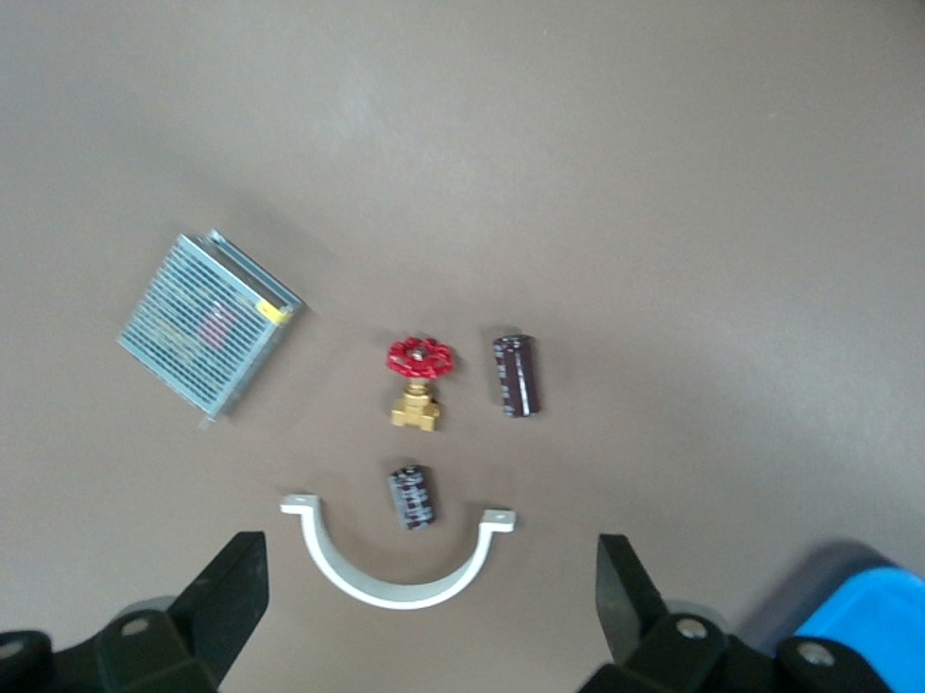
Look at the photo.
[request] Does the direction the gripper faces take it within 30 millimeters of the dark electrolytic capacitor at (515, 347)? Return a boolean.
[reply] false
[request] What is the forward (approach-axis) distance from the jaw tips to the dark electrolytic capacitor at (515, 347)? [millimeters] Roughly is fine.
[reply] 274 millimeters
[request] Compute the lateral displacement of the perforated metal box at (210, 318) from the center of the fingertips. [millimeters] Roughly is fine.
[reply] left by 198 millimeters
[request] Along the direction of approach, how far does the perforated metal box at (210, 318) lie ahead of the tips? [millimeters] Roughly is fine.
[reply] 293 millimeters
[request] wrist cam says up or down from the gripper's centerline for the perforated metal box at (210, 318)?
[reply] up
